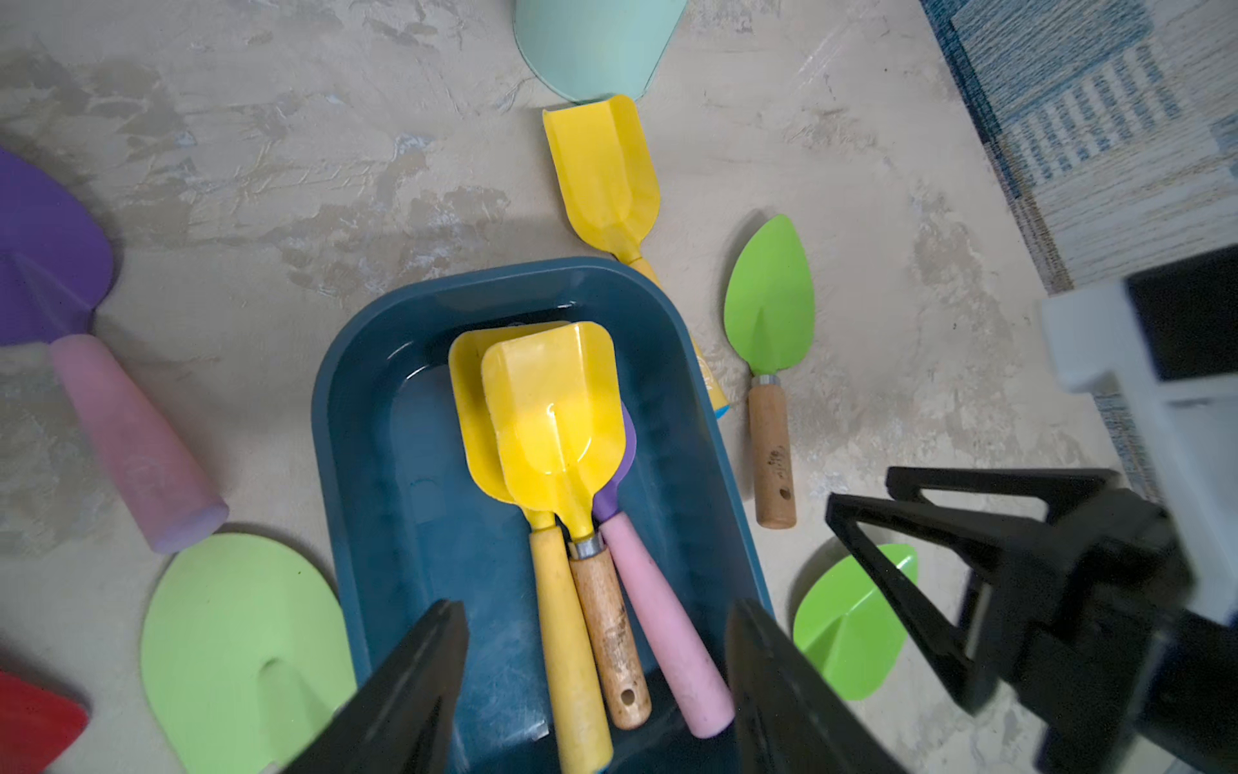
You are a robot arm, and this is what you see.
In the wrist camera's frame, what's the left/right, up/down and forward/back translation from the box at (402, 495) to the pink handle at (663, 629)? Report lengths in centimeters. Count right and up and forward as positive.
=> 12.9, -6.0, -0.5
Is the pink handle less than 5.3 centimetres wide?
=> yes
